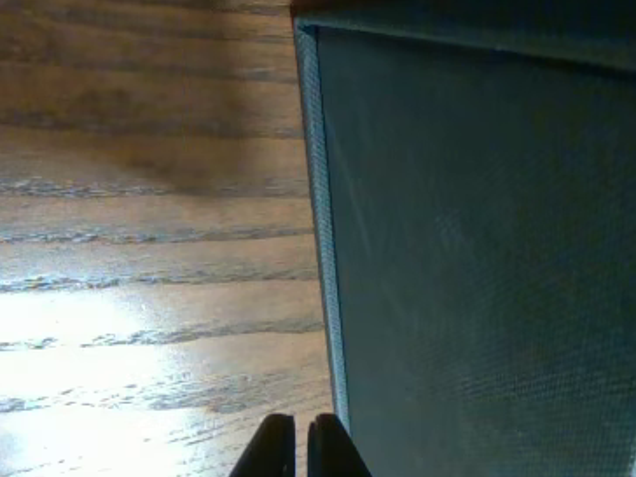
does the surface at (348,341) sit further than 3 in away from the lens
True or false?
True.
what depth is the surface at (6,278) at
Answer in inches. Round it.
4 in.
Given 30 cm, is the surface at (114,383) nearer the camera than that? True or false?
True.
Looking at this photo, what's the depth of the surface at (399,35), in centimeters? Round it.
9 cm.
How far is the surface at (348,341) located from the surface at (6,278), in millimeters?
76 mm.
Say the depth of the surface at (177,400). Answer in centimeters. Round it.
13 cm.
